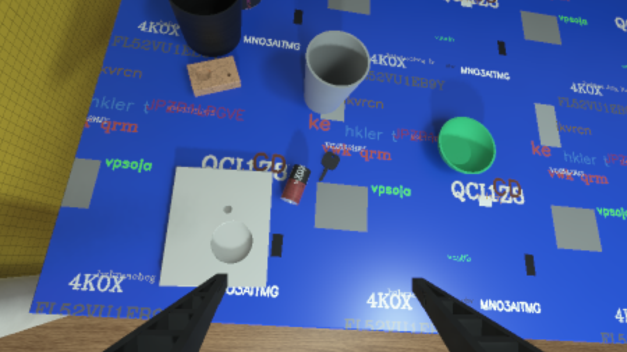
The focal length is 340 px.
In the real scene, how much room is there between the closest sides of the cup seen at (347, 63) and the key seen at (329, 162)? approx. 2.4 inches
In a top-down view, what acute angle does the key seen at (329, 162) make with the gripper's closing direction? approx. 62°
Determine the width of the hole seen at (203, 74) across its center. approx. 0.9 inches
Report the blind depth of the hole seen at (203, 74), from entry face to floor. approx. 0.2 inches
